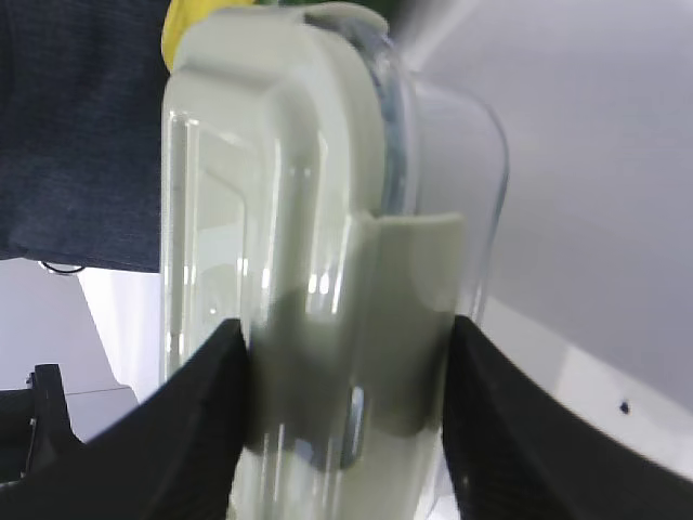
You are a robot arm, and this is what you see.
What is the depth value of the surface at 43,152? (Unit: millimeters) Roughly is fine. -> approximately 262 millimeters
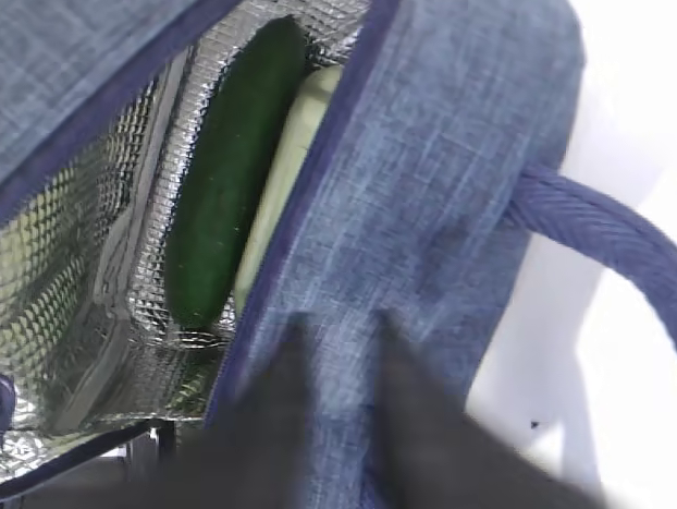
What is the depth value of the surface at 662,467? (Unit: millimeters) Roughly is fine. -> approximately 159 millimeters
